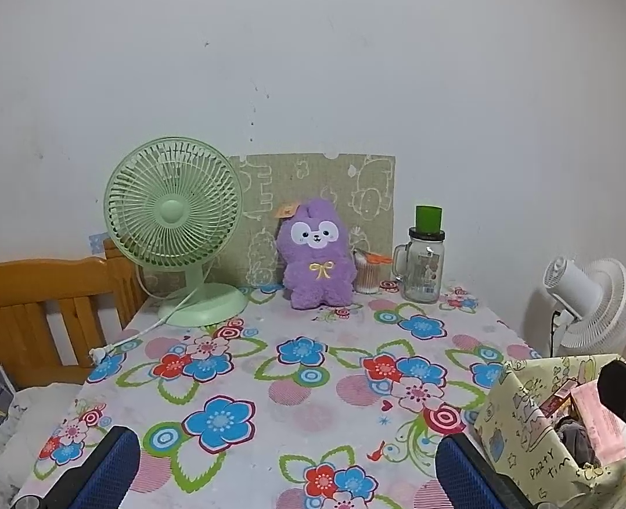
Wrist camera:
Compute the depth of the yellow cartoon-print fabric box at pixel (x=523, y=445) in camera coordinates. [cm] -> 23.5 cm
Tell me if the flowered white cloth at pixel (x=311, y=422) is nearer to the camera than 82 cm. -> yep
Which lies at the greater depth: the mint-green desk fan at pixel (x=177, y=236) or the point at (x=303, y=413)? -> the mint-green desk fan at pixel (x=177, y=236)
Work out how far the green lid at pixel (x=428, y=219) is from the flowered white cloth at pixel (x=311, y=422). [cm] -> 45.0 cm
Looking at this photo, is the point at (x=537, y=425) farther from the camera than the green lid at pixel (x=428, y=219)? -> nope
